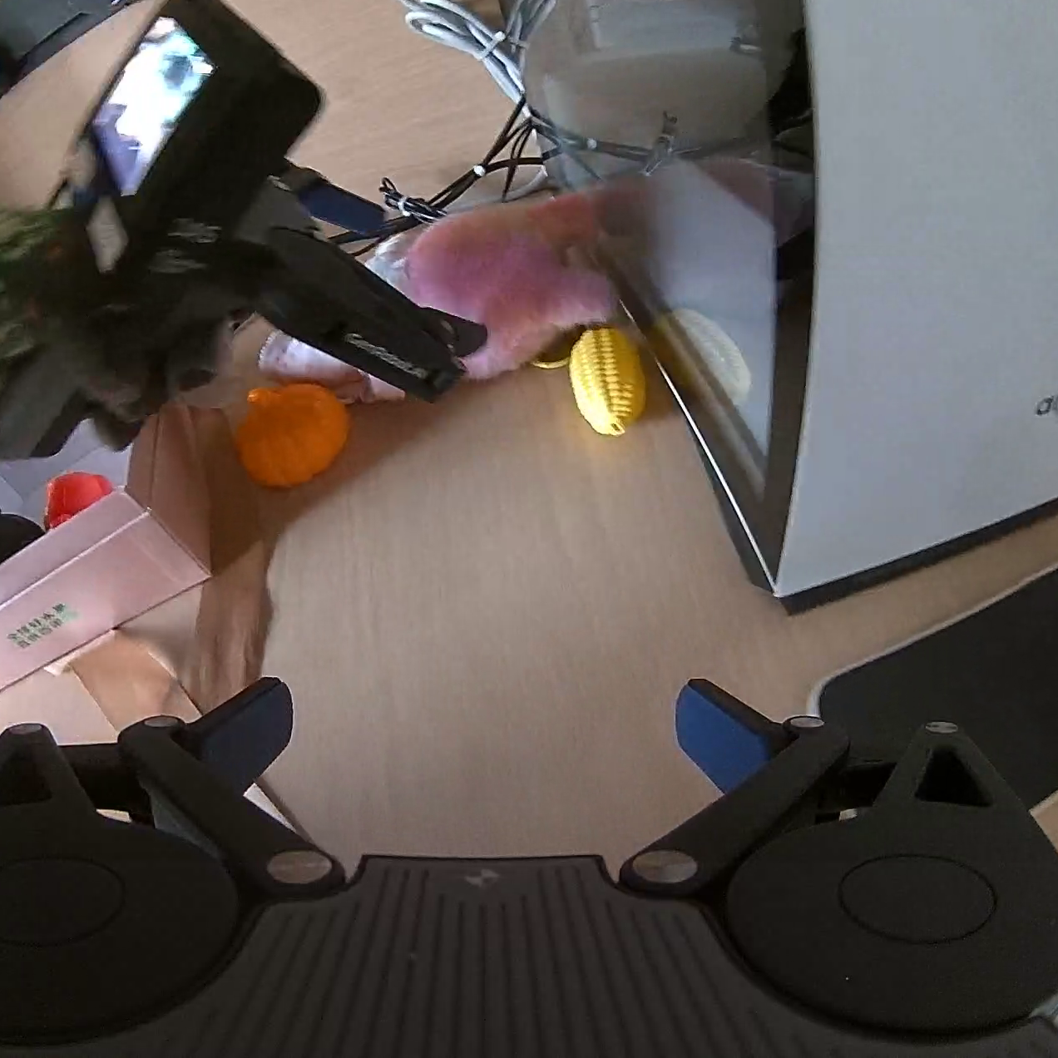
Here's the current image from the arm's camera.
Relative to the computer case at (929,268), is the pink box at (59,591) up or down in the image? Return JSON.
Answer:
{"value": "down"}
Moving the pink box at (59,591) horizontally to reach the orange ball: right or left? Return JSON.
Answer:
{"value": "right"}
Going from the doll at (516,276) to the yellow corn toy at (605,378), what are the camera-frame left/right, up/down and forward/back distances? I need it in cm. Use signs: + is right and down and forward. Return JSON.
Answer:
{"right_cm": 3.7, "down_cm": 5.0, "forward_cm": -0.9}
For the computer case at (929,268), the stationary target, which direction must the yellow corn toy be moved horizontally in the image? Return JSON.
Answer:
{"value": "right"}
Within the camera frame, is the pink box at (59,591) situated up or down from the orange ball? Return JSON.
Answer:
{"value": "down"}
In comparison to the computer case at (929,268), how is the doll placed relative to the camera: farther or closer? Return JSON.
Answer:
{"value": "farther"}
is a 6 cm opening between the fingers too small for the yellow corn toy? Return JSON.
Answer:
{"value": false}
